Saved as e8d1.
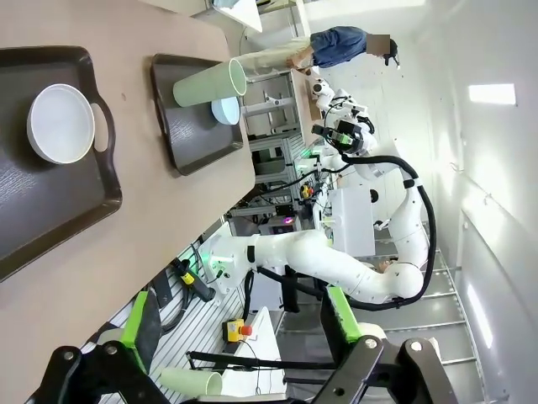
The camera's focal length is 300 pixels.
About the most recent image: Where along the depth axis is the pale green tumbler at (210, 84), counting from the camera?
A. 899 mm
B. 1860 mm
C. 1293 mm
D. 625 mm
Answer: D
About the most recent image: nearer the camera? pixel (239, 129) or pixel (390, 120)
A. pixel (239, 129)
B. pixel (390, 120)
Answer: A
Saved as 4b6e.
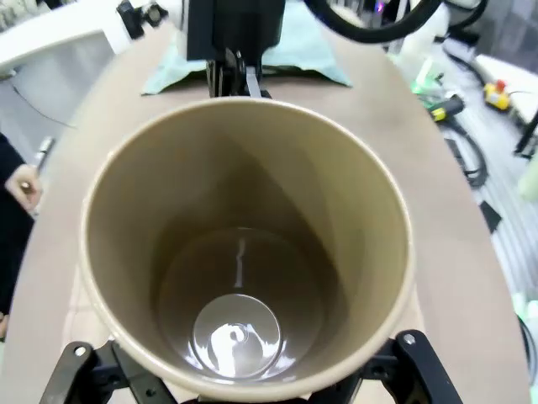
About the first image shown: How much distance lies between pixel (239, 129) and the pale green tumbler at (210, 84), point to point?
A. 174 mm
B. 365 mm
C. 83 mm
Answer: B
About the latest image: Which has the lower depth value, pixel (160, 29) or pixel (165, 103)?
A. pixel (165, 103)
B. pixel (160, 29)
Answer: A
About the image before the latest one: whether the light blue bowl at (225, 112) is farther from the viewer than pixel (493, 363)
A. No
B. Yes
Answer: A
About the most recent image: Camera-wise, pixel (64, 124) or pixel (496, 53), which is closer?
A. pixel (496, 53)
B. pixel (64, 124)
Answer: B
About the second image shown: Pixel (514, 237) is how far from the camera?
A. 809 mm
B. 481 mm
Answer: B
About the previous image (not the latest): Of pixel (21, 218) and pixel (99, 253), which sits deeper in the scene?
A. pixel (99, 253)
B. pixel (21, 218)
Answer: A
